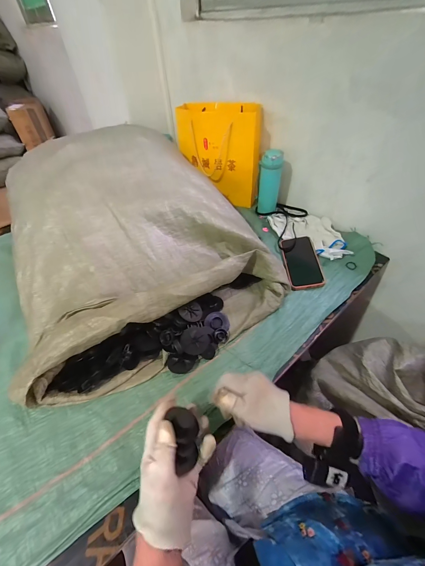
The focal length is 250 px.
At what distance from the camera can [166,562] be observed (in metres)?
0.250

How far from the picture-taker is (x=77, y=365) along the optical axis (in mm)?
447

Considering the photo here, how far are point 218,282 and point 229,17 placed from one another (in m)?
0.724

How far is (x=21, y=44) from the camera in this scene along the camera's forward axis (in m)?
1.850

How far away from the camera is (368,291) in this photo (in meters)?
0.702

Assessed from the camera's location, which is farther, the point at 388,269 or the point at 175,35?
the point at 175,35

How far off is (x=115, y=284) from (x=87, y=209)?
0.586 feet

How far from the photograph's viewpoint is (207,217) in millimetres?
543

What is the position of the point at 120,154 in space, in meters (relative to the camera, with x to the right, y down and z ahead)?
(-0.208, -0.291, 0.559)

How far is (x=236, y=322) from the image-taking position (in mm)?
504

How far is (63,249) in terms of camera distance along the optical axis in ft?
1.658

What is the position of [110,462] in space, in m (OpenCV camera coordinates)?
(-0.150, 0.264, 0.365)

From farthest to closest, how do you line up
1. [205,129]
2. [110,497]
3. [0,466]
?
1. [205,129]
2. [0,466]
3. [110,497]

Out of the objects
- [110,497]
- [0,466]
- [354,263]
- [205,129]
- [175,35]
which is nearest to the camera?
[110,497]

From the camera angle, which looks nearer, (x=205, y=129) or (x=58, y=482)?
(x=58, y=482)

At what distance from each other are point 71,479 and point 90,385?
0.124m

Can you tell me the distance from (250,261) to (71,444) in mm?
453

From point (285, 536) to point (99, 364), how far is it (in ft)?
1.219

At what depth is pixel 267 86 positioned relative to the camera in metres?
0.651

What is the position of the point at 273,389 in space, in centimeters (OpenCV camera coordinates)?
(8.5, 14.7, 34.1)

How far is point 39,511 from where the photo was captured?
12.87 inches

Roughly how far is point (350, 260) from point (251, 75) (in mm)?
567

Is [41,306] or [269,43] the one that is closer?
[41,306]
